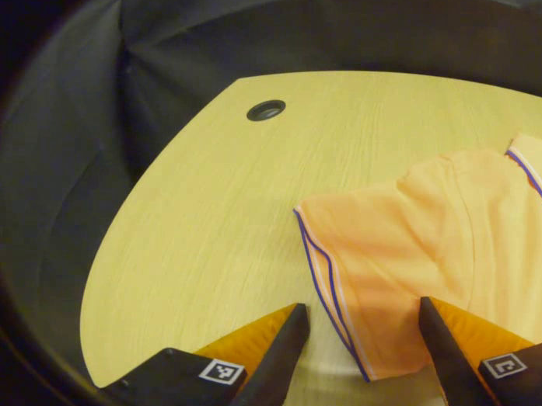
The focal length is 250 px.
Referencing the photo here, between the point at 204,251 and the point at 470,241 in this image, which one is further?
the point at 204,251

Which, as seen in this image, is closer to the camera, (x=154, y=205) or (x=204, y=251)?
(x=204, y=251)

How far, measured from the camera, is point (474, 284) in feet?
0.379

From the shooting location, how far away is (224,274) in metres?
0.199

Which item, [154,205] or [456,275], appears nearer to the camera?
[456,275]

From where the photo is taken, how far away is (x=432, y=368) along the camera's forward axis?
0.316 ft

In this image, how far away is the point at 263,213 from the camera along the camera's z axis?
0.222 metres

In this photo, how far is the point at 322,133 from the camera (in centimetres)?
26.6

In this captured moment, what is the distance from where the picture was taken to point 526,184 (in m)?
0.130

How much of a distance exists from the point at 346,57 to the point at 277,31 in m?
0.137

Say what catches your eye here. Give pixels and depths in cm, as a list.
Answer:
- wooden table (213, 209): 24.6 cm
- orange polo shirt (508, 241): 11.5 cm

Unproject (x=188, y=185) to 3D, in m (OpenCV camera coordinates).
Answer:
(-0.100, -0.023, 0.285)

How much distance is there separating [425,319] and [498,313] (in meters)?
0.060

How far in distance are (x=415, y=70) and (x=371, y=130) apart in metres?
0.197

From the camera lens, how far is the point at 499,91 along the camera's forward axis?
0.225 m

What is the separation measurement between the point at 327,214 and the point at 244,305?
103 millimetres

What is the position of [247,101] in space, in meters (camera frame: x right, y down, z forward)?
(-0.049, -0.180, 0.371)

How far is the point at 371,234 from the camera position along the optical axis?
164 millimetres
